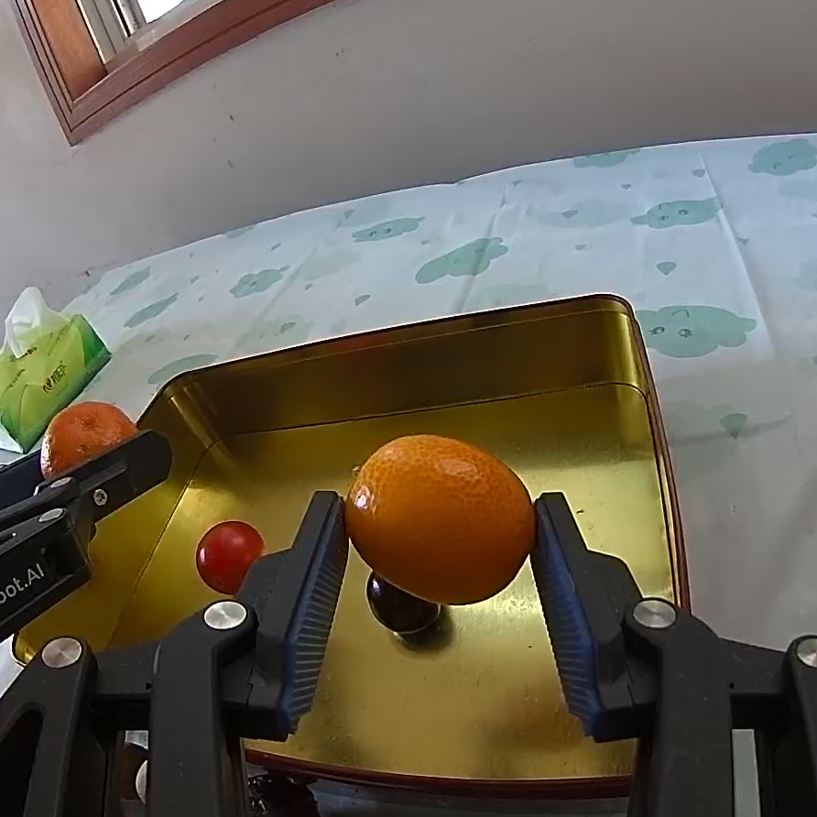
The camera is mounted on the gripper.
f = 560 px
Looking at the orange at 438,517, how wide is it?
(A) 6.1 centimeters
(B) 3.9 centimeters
B
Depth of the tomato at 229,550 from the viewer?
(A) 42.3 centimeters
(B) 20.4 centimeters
B
